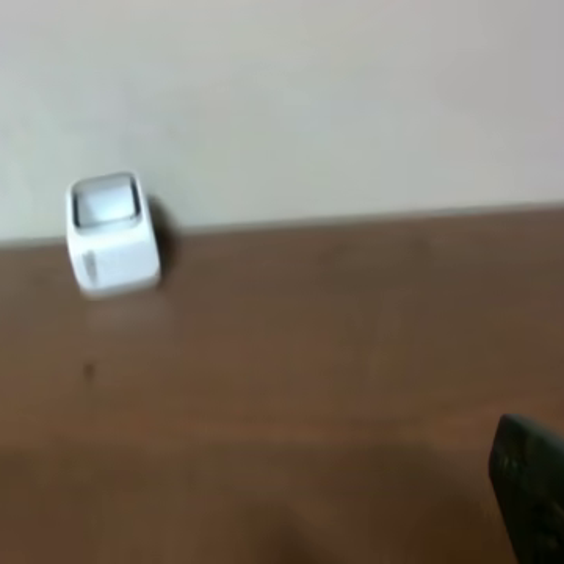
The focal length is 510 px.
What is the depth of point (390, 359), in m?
0.392
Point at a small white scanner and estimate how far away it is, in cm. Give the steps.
Position in the image: (110, 226)
Endpoints: (67, 243), (151, 225)
Size in the image = √((151 − 67)² + (243 − 225)²) = 86 px
Real size ≈ 8.6 cm
Depth = focal length × real size ÷ size in the image = 510 × 8.6 ÷ 86 = 51.0 cm
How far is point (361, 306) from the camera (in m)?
0.456
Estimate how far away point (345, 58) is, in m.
0.517
